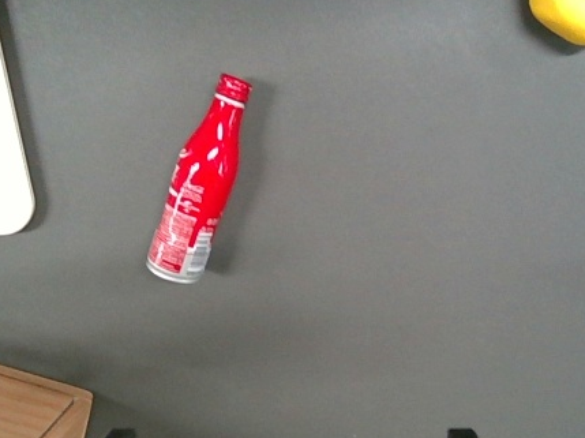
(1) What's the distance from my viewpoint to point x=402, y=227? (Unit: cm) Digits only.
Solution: 50.1
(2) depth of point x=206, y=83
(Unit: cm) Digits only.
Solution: 48.5
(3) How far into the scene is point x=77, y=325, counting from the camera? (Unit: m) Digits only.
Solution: 0.543
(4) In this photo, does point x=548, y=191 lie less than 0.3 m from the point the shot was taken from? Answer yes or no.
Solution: No
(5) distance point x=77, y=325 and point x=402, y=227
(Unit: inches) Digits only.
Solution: 13.6
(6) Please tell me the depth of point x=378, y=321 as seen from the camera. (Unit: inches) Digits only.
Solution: 20.6
